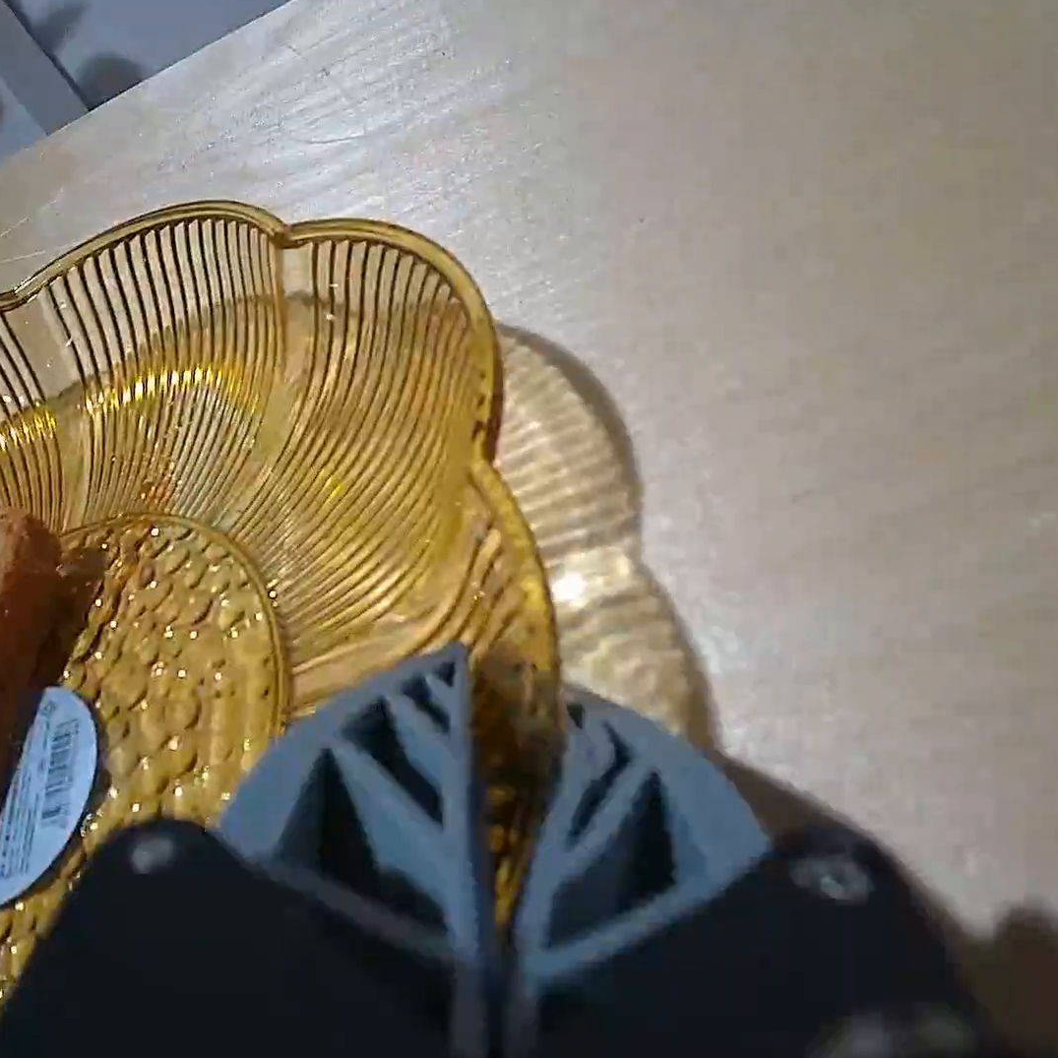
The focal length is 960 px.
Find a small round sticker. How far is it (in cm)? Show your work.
Pixel: (63, 744)
Edge pixels: (10, 901), (82, 700)
Size in the image = sqrt((82 - 10)^2 + (901 - 700)^2) = 214 px
True size ≈ 3.6 cm
Depth = focal length * true size / size in the image = 960 * 3.6 / 214 = 16.1 cm
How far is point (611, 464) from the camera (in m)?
0.153
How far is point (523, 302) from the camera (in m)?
0.186
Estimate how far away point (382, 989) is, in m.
0.063
